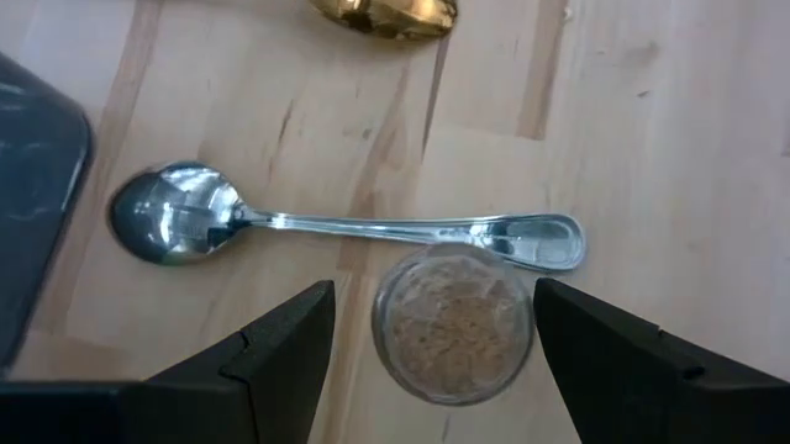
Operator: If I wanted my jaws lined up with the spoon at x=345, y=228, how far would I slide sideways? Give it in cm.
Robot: From here, 3.0 centimeters left.
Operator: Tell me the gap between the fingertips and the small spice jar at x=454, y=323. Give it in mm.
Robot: Distance is 19 millimeters.
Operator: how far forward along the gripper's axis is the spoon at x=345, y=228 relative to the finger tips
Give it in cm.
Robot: Around 3.9 centimeters to go.
